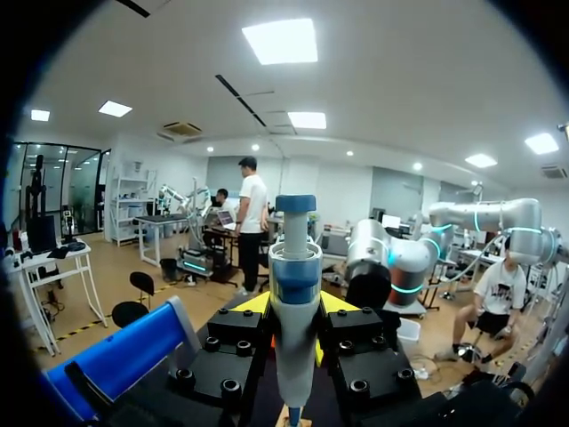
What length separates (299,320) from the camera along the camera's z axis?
0.321 ft

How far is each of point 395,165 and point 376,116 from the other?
8.597 ft

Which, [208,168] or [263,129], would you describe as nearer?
[263,129]

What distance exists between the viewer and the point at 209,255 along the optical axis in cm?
252.6

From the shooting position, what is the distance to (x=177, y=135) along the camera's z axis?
11.575 feet

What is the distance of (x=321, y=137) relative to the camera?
3544 millimetres

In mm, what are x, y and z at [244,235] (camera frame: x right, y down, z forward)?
(-558, 149, 2090)

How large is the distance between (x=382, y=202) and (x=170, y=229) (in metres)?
5.98

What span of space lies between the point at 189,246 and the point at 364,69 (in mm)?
3378

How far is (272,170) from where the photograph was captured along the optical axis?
551.9cm

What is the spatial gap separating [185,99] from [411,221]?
3.70 meters

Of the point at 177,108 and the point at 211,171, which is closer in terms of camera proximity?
the point at 177,108

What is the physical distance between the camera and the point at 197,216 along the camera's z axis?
272.3 centimetres

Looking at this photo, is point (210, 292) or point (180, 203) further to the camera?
point (180, 203)

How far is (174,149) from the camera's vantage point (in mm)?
4407

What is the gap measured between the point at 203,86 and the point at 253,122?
56.02 inches

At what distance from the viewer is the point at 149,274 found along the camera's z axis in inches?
82.85

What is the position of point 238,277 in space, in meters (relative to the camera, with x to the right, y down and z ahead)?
(-0.822, 0.841, 2.680)

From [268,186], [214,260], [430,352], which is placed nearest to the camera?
[430,352]

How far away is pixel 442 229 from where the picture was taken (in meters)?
0.56

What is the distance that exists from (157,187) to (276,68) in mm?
4332

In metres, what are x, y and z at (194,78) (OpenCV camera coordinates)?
(-1.198, -1.736, 1.548)

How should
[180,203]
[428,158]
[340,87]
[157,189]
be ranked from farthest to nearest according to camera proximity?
[157,189]
[428,158]
[180,203]
[340,87]
